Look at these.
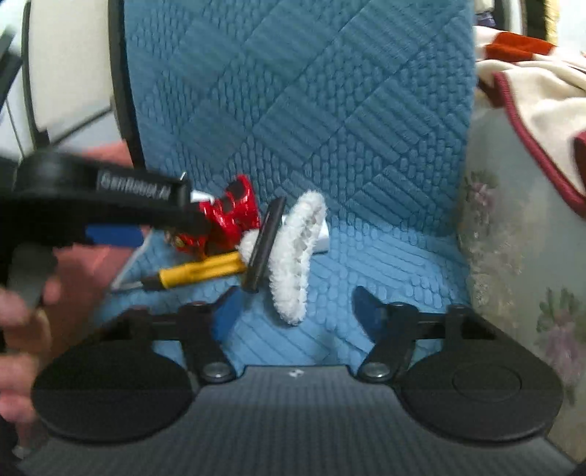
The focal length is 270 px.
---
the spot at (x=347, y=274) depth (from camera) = 25.5 cm.
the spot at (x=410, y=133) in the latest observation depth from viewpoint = 24.0 cm.
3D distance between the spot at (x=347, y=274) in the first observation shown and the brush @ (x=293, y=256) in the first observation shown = 6.2 cm.
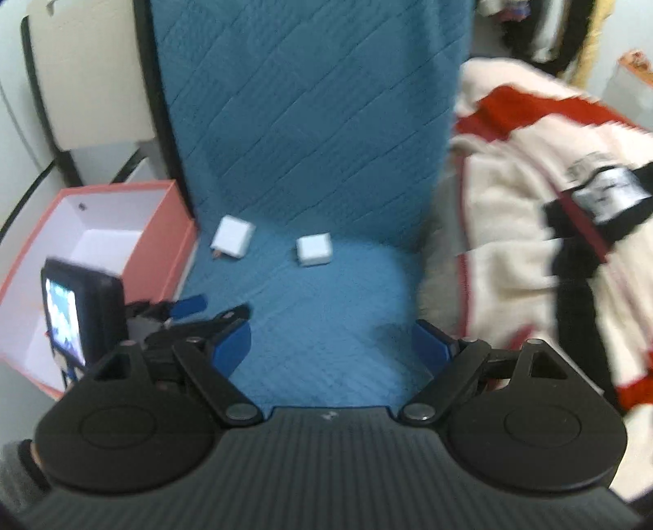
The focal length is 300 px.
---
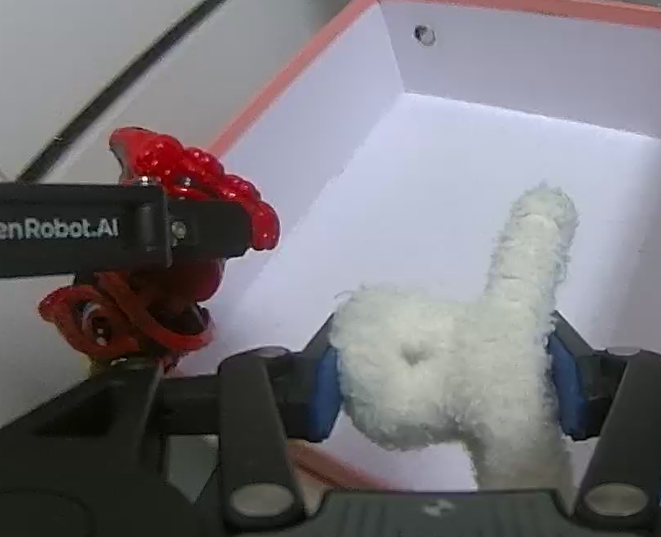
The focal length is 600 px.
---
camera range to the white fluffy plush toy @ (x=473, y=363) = 11.8 cm.
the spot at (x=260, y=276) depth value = 46.5 cm.
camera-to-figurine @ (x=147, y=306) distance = 22.0 cm.
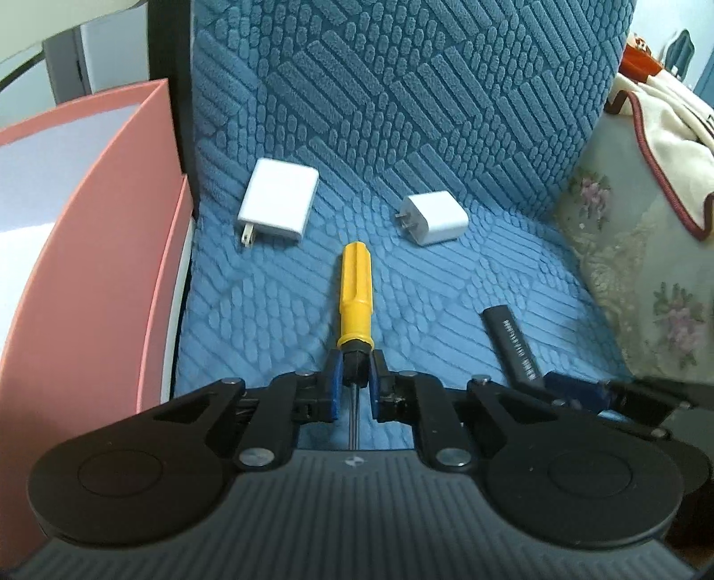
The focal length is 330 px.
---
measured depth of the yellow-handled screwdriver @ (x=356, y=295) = 19.2 cm.
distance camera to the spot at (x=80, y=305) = 9.2 cm.
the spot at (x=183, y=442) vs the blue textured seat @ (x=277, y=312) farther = The blue textured seat @ (x=277, y=312).
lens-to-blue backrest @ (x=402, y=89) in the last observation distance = 21.5 cm.
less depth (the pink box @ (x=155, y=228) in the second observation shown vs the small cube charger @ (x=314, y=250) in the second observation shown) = The pink box.
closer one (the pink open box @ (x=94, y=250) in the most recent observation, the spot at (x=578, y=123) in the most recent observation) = The pink open box @ (x=94, y=250) in the most recent observation.
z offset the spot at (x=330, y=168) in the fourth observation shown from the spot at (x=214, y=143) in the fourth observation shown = 4.8 cm.
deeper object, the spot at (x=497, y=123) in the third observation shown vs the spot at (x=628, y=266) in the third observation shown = The spot at (x=497, y=123) in the third observation shown.
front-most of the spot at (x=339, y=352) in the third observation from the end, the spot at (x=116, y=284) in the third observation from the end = The spot at (x=116, y=284) in the third observation from the end.
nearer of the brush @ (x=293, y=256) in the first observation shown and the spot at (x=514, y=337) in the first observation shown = The spot at (x=514, y=337) in the first observation shown.
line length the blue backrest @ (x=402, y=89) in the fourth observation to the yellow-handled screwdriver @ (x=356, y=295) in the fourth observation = 15.4 cm.
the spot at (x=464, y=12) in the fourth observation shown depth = 16.8 cm.
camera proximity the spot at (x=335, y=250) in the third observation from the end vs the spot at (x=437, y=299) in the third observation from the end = The spot at (x=437, y=299) in the third observation from the end.
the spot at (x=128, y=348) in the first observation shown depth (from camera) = 5.9 cm.
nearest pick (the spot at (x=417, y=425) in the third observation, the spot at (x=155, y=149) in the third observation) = The spot at (x=417, y=425) in the third observation.
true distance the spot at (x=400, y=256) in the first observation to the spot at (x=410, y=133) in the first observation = 12.4 cm.
